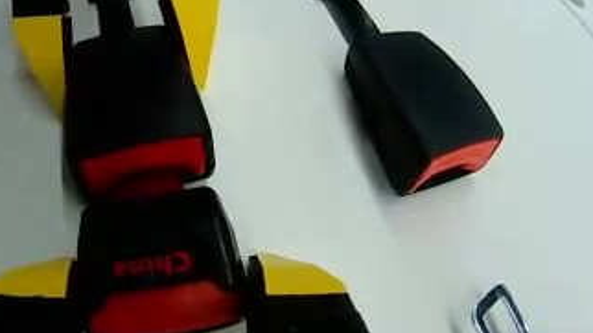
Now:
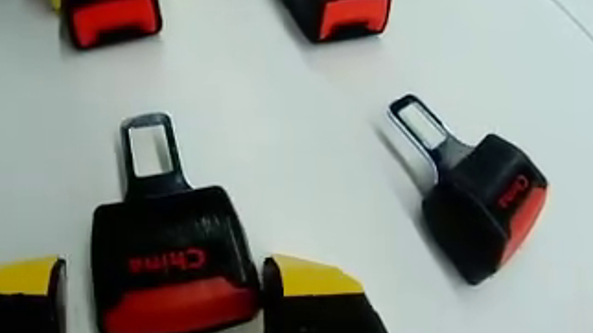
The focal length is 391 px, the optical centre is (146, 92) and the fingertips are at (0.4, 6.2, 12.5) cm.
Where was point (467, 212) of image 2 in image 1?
out of view
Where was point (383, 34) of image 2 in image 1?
[479, 171]
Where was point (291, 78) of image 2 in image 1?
[369, 238]
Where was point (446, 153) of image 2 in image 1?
out of view
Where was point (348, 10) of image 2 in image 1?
[453, 160]
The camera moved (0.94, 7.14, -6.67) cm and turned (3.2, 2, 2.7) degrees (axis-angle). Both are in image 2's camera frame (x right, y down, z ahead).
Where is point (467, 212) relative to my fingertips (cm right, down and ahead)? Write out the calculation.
Same point in image 1: out of view, so can't triangulate
Estimated depth ≈ 10.7 cm
Right of the camera ≈ 12.4 cm
Down from the camera ≈ 4.6 cm
From the fingertips = (right, down, depth) − fingertips = (12.4, 4.6, 10.7) − (0.4, 6.2, 12.5) = (12.0, -1.6, -1.8) cm
Is that point where the fingertips would close? no
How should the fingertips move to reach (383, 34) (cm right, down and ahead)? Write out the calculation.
Same point in image 1: (479, 171)
Lens distortion: too large to triangulate
Estimated depth ≈ 20.9 cm
Right of the camera ≈ 14.7 cm
Down from the camera ≈ -3.6 cm
From the fingertips = (right, down, depth) − fingertips = (14.7, -3.6, 20.9) − (0.4, 6.2, 12.5) = (14.3, -9.8, 8.4) cm
Is that point where the fingertips would close? no
